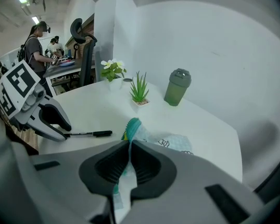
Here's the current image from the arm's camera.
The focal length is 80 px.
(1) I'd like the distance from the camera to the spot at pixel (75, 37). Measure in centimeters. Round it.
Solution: 26 centimeters
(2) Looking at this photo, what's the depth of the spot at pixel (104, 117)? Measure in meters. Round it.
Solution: 0.24 meters
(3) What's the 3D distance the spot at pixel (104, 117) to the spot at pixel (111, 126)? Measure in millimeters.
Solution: 45 millimeters
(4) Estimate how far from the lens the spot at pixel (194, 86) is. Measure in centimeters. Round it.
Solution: 42 centimeters
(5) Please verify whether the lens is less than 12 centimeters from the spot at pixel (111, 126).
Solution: no
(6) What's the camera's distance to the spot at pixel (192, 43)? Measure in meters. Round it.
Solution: 0.30 meters
